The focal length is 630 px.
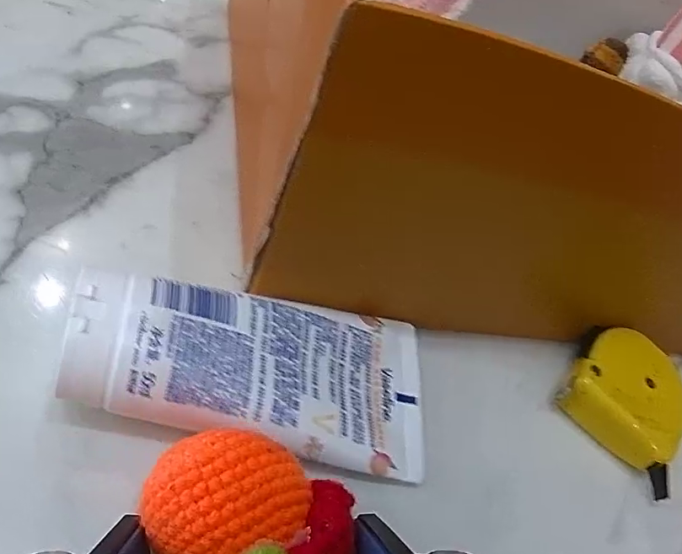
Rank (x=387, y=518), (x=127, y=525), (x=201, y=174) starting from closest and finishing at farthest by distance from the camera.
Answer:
(x=127, y=525) < (x=387, y=518) < (x=201, y=174)

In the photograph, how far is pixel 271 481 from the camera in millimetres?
125

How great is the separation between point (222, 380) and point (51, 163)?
0.117 meters

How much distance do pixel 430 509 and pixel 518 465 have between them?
0.037 meters

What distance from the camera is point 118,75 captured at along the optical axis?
0.838ft

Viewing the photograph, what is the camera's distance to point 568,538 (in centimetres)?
18.2

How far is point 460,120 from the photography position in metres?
0.140

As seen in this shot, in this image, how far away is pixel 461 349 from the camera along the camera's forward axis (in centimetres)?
21.2

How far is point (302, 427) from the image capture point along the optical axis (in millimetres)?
161

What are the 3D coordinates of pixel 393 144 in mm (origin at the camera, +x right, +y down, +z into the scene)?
(12, -31, 145)

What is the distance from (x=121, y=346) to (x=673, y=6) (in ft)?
1.200

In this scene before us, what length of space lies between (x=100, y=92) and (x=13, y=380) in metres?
0.138

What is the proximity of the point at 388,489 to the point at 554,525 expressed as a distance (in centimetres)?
5.9

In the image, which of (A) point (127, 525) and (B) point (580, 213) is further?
(B) point (580, 213)

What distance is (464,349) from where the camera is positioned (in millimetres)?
213

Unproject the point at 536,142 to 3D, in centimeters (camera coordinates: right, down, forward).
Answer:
(4.8, -3.3, 14.7)

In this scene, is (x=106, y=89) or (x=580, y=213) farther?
(x=106, y=89)

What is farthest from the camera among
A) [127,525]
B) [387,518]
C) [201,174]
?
[201,174]

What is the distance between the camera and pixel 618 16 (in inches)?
13.04

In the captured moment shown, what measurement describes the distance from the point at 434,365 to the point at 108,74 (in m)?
0.182

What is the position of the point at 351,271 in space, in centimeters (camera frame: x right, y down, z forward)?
(0.3, -0.2, 18.2)

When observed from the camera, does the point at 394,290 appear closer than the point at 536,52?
No

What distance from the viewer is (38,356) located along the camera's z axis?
0.166 metres
